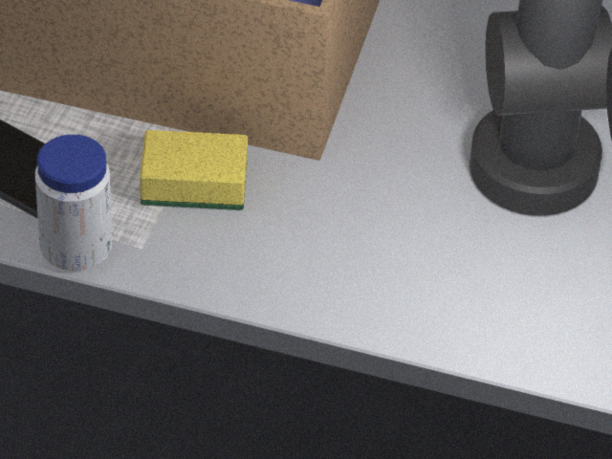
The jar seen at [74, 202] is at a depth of 200 cm.
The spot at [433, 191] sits 215 cm from the camera.
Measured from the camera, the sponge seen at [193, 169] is 210 cm away.
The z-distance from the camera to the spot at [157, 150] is 212 cm.
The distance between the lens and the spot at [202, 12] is 208 cm.
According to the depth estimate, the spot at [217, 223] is 211 cm from the camera.
